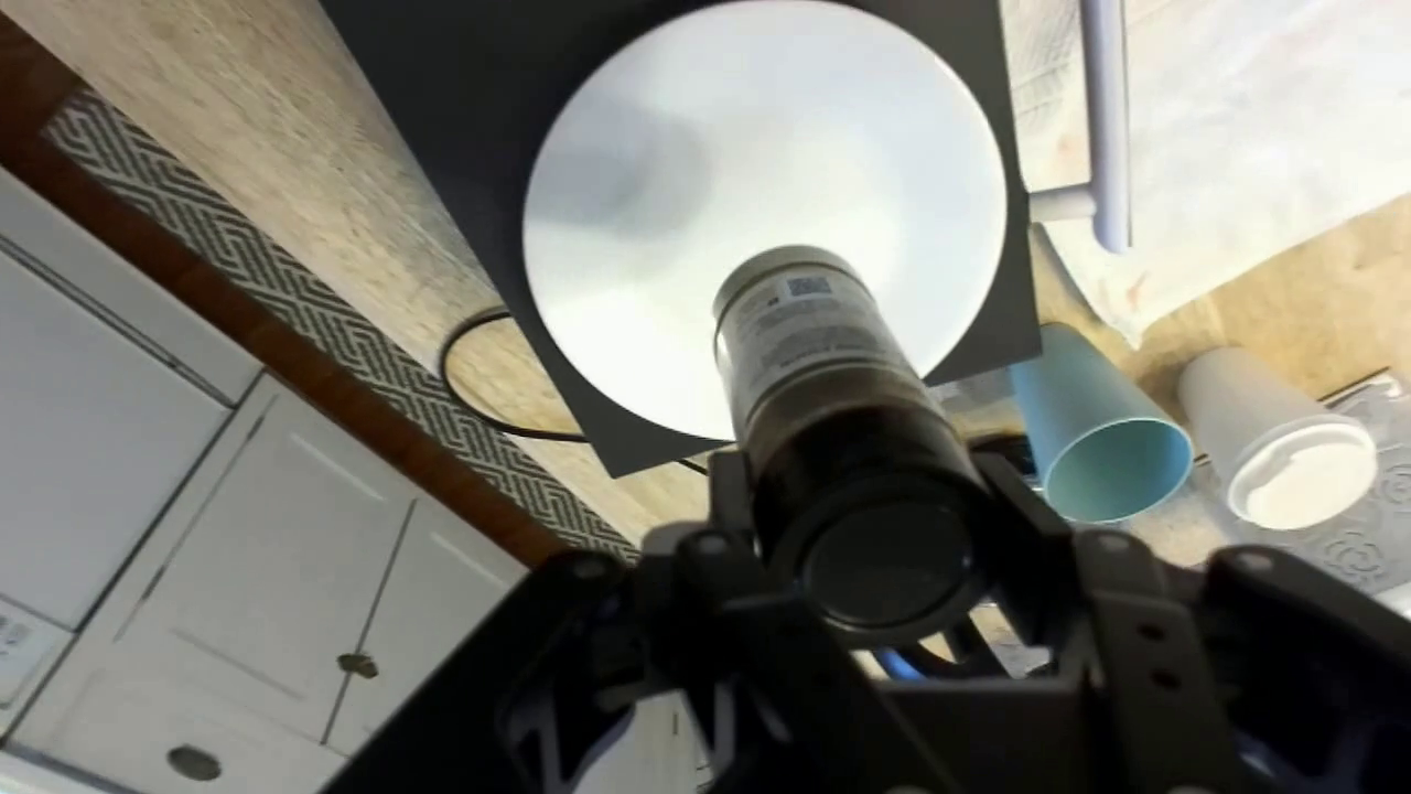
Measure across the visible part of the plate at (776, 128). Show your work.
Real size ≈ 17.0 cm
Edge pixels: (530, 288), (990, 130)
Size in pixels = √((990 - 530)² + (288 - 130)²) = 486 px
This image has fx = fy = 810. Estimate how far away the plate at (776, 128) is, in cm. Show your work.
Distance = focal length · real size / size in pixels = 810 · 17.0 / 486 = 28.3 cm
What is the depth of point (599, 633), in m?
0.110
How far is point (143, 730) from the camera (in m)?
1.128
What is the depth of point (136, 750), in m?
1.111
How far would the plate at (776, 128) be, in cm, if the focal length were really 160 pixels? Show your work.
Distance = focal length · real size / size in pixels = 160 · 17.0 / 486 = 5.6 cm
